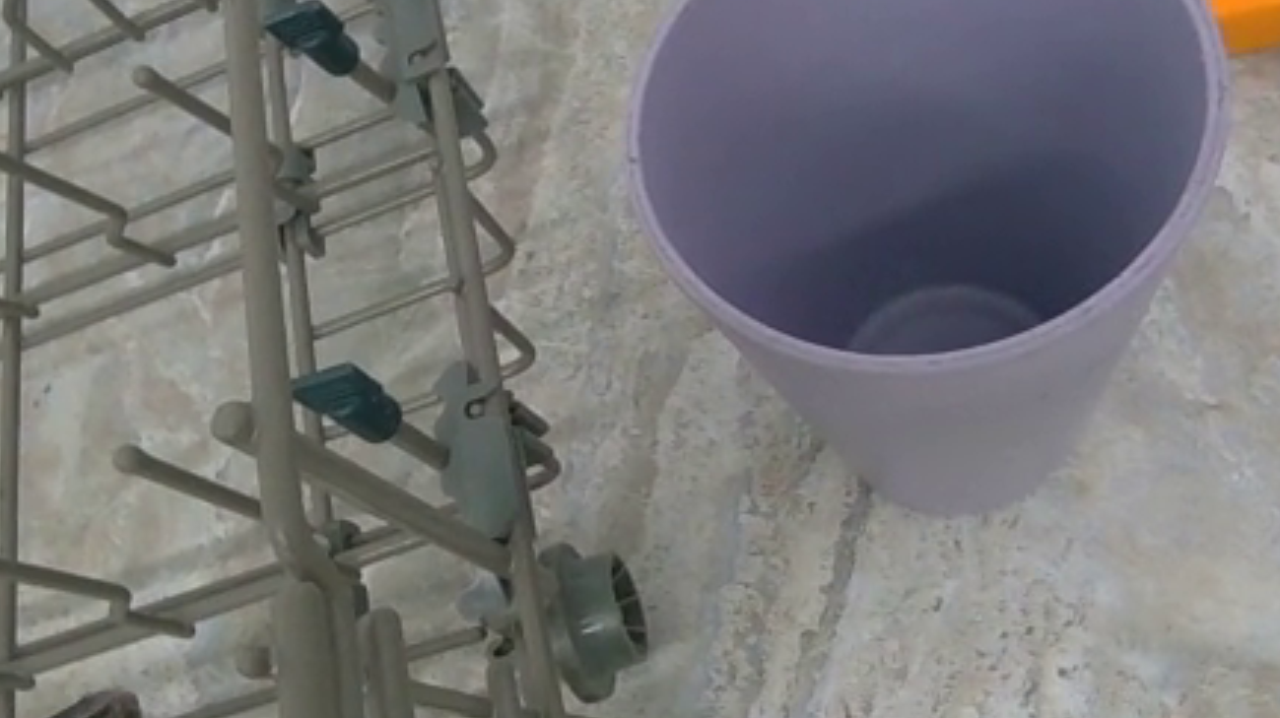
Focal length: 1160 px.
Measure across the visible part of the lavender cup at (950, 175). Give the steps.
Real size: about 8.5 cm
Opposite edges: (666, 23), (1158, 287)
Size in pixels = sqrt((1158 - 666)^2 + (287 - 23)^2) = 558 px
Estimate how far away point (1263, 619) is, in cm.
24.6
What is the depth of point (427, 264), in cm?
33.7
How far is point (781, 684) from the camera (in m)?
0.265
